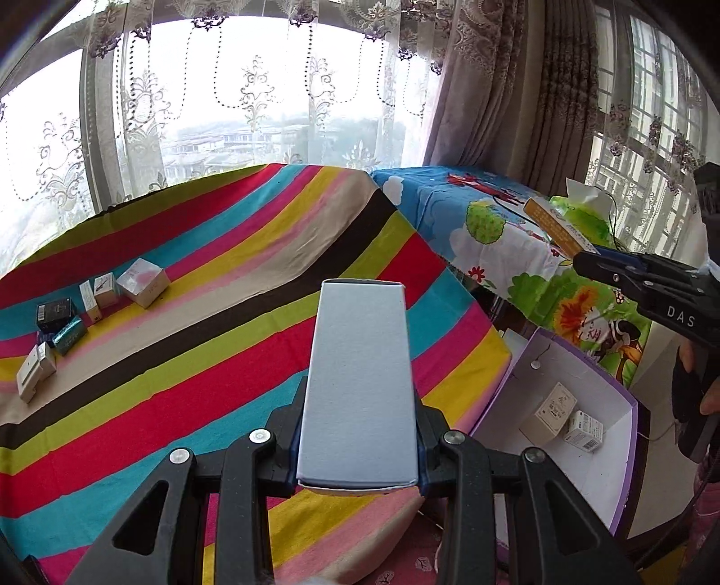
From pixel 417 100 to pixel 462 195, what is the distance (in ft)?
1.429

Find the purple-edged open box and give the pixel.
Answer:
(625,450)

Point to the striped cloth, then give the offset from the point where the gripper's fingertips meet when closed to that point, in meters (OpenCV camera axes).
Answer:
(202, 351), offset (-0.186, 0.015, 0.169)

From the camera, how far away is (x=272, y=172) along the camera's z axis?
50.9 cm

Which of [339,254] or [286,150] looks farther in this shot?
[286,150]

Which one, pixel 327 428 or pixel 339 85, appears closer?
pixel 327 428

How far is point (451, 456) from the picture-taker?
0.071 m

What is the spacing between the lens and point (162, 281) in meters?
0.368

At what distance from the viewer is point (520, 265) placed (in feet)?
1.404

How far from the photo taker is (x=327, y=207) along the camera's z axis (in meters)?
0.423

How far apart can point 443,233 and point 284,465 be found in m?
0.539

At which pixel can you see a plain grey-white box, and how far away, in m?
(360, 387), 0.091 m

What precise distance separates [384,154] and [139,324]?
2.472 feet

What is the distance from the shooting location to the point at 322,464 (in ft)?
0.236

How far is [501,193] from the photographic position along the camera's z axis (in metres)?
0.631

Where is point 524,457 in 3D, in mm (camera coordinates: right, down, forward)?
(50, 44, 63)

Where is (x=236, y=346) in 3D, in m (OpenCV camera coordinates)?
(-0.142, 0.043, 0.311)

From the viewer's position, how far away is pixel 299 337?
33.0cm

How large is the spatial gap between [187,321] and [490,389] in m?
0.400
